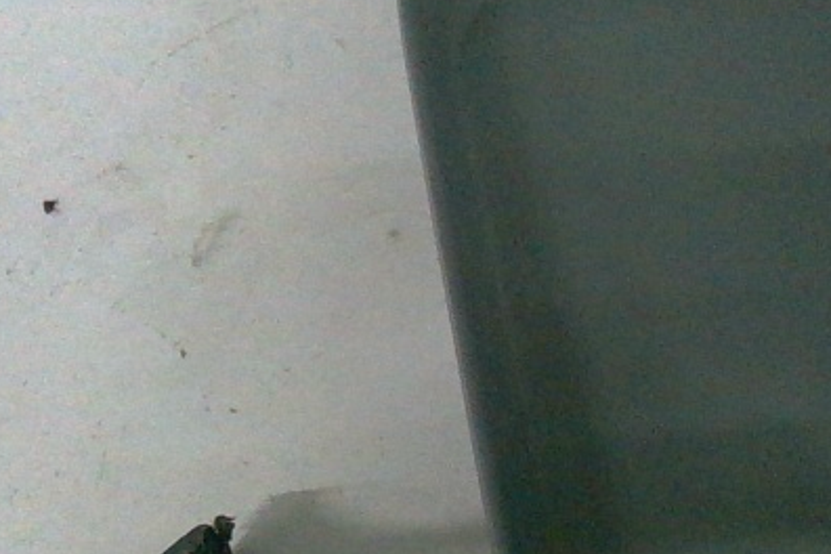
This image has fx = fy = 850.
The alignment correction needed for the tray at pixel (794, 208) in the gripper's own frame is 41 mm right and 20 mm up.
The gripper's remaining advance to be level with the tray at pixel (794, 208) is 56 mm.
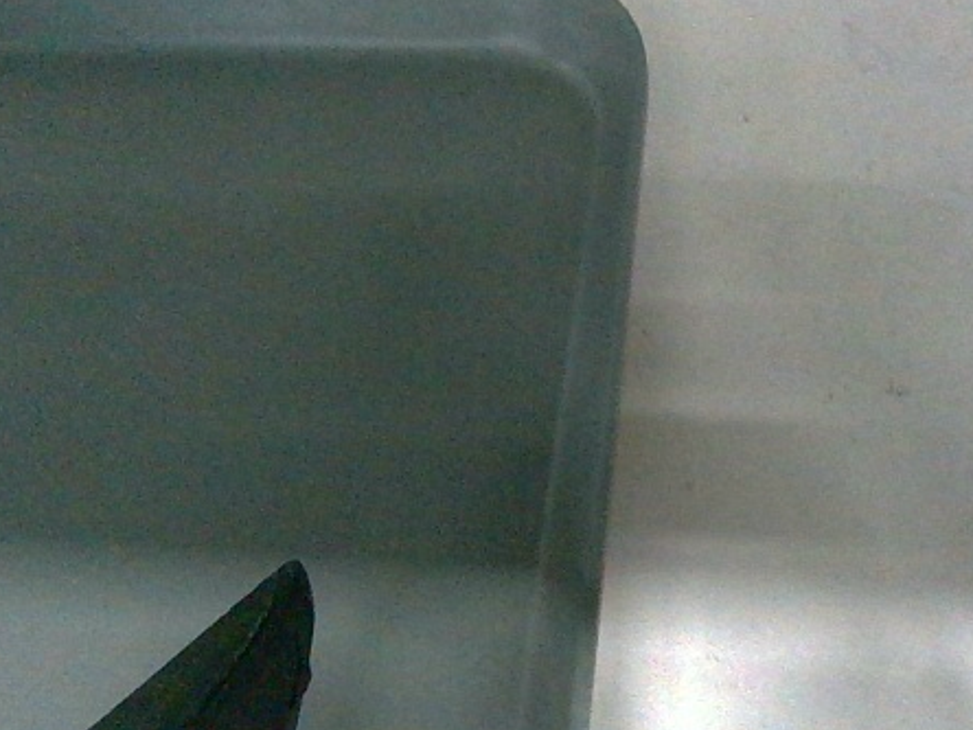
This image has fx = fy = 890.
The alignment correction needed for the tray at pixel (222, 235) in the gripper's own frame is 78 mm left and 11 mm up.
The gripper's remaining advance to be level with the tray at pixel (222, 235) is 79 mm.
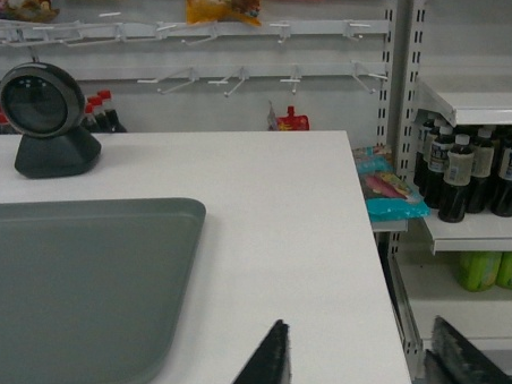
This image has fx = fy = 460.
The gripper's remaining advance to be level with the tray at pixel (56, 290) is 223 mm.
